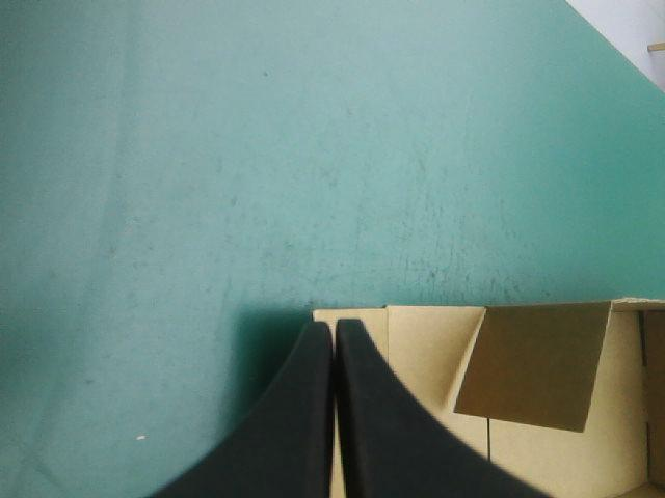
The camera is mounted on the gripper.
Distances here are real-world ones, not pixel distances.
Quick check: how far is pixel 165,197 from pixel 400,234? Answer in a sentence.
The distance separating pixel 165,197 and pixel 400,234 is roughly 17.3 cm.
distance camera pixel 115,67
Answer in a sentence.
Looking through the camera, pixel 115,67 is about 26.2 cm away.
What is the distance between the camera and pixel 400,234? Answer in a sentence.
The distance from the camera to pixel 400,234 is 37.3 cm.
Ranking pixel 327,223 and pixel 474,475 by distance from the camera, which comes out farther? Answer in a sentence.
Of pixel 327,223 and pixel 474,475, the one with the larger depth is pixel 327,223.
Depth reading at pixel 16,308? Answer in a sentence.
The camera is separated from pixel 16,308 by 22.5 cm.
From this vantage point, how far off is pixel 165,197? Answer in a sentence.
From the viewpoint of this photo, pixel 165,197 is 27.0 cm away.
